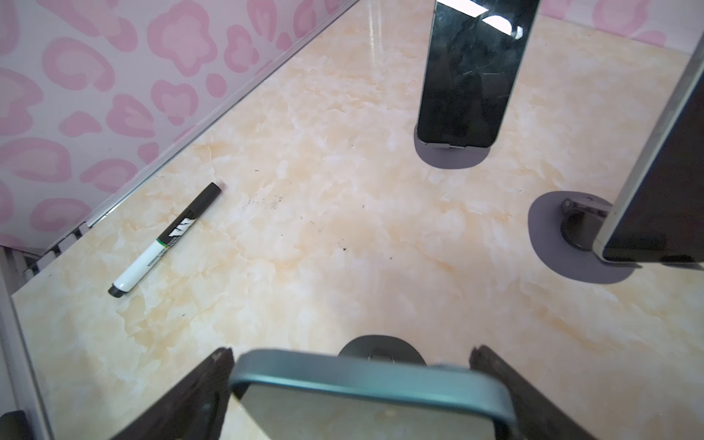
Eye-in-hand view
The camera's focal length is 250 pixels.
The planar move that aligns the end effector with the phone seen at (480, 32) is 3.8 in to the right and 4.9 in up.
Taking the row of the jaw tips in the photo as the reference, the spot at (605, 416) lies below it.
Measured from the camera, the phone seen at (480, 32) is 7.4 in away.
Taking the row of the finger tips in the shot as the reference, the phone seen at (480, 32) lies above it.
